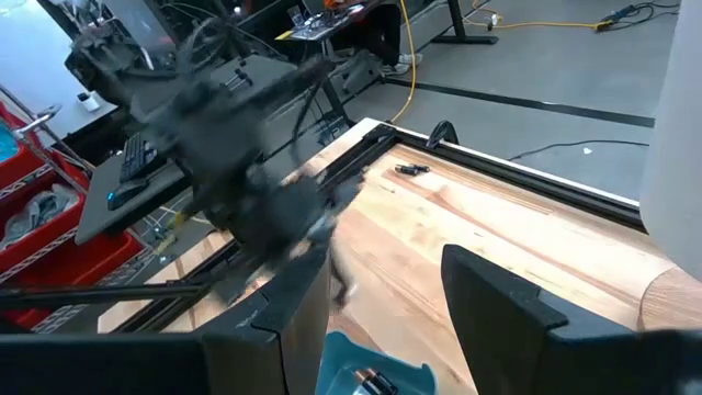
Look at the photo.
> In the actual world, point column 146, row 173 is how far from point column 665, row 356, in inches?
About 49 inches.
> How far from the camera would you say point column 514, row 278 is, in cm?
About 8 centimeters.
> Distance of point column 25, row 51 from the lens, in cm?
About 225 centimeters.
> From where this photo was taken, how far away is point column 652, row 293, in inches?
About 13 inches.
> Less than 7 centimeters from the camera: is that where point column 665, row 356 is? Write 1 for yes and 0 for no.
1
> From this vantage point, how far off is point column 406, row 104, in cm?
About 284 centimeters.
